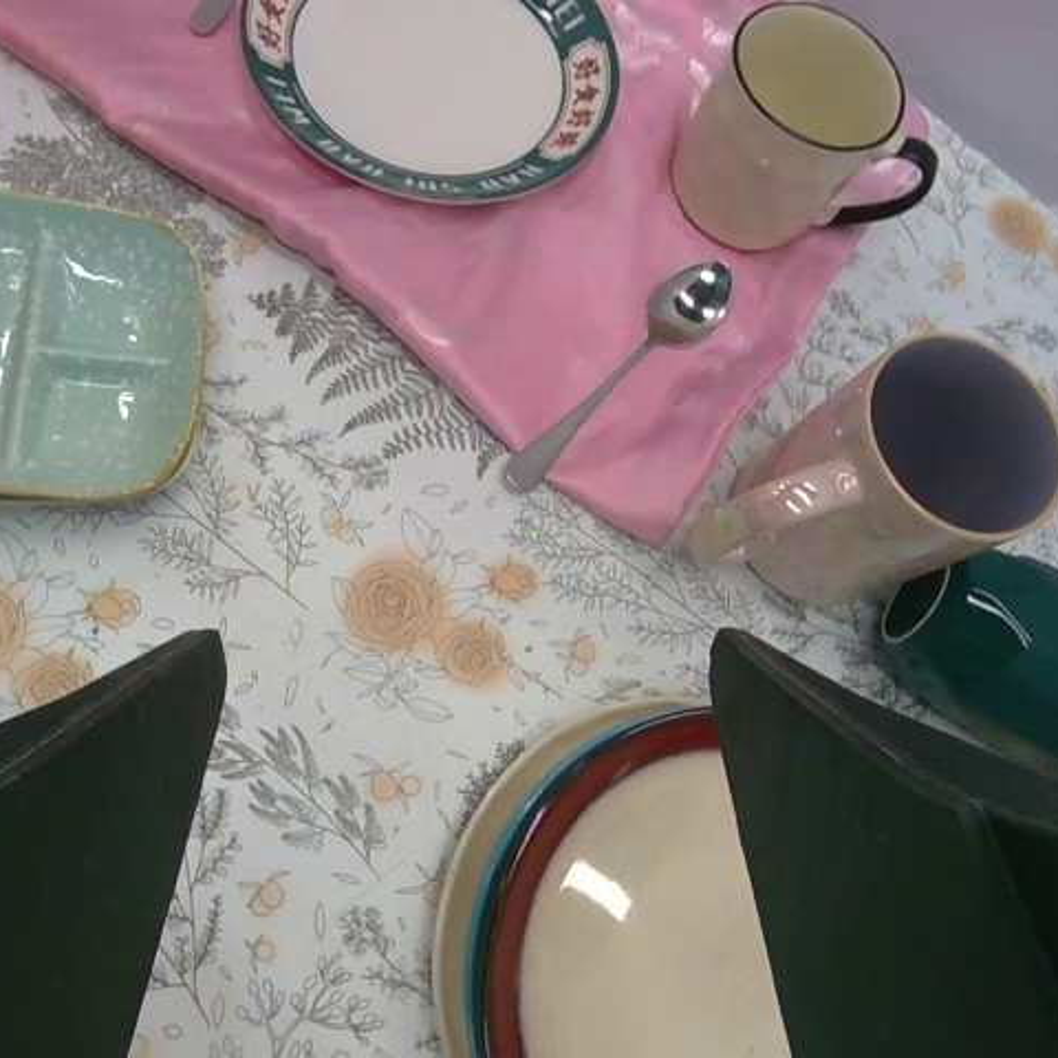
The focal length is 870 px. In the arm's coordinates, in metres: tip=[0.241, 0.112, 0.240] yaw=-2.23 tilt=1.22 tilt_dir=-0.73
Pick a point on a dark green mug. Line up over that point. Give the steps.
Dark green mug: at (1056, 673)
Going straight down, the gripper lands at: (370, 763)
Gap right in the image: about 0.272 m
Gap up in the image: about 0.034 m
Image right, in the arm's axes = (cos(yaw), sin(yaw)) = (cos(-2.23), sin(-2.23)) = (-0.612, -0.790)
Image up, in the arm's axes = (-sin(yaw), cos(yaw)) = (0.790, -0.612)
Move = gap right * image right + gap up * image up = 0.272 * (-0.612, -0.790) + 0.034 * (0.790, -0.612) = (-0.140, -0.236) m
Target = tip + move = (0.241, 0.112) + (-0.140, -0.236) = (0.101, -0.124) m
Length of the move = sqrt((-0.140)^2 + (-0.236)^2) = 0.274 m
Lined up before the move (within 0.02 m)? 0.274 >= 0.02, so no
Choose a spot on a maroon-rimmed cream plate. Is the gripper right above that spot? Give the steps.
Maroon-rimmed cream plate: at (627, 931)
Going straight down, the gripper lands at: (370, 763)
Gap right in the image: about 0.094 m
Gap up in the image: about -0.063 m
Image right, in the arm's axes = (cos(yaw), sin(yaw)) = (cos(-2.23), sin(-2.23)) = (-0.612, -0.790)
Image up, in the arm's axes = (-sin(yaw), cos(yaw)) = (0.790, -0.612)
Move = gap right * image right + gap up * image up = 0.094 * (-0.612, -0.790) + (-0.063) * (0.790, -0.612) = (-0.107, -0.036) m
Target = tip + move = (0.241, 0.112) + (-0.107, -0.036) = (0.134, 0.076) m
Length of the move = sqrt((-0.107)^2 + (-0.036)^2) = 0.113 m
Lined up (within 0.02 m)? 0.113 >= 0.02, so no
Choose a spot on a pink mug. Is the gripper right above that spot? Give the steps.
Pink mug: at (929, 463)
Going straight down, the gripper lands at: (370, 763)
Gap right in the image: about 0.203 m
Gap up in the image: about 0.108 m
Image right, in the arm's axes = (cos(yaw), sin(yaw)) = (cos(-2.23), sin(-2.23)) = (-0.612, -0.790)
Image up, in the arm's axes = (-sin(yaw), cos(yaw)) = (0.790, -0.612)
Move = gap right * image right + gap up * image up = 0.203 * (-0.612, -0.790) + 0.108 * (0.790, -0.612) = (-0.039, -0.226) m
Target = tip + move = (0.241, 0.112) + (-0.039, -0.226) = (0.202, -0.114) m
Length of the move = sqrt((-0.039)^2 + (-0.226)^2) = 0.229 m
Lined up (within 0.02 m)? 0.229 >= 0.02, so no
